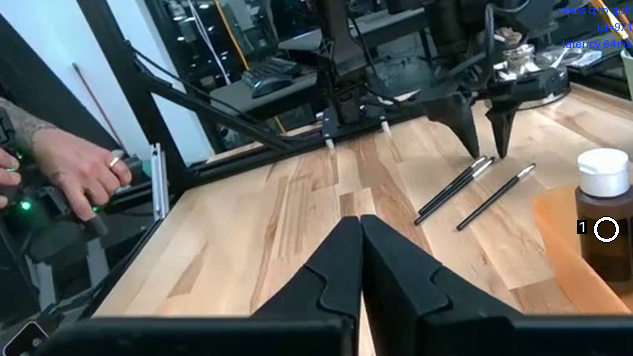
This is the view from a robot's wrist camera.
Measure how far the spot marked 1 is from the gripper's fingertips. I'd put it at 220 millimeters.
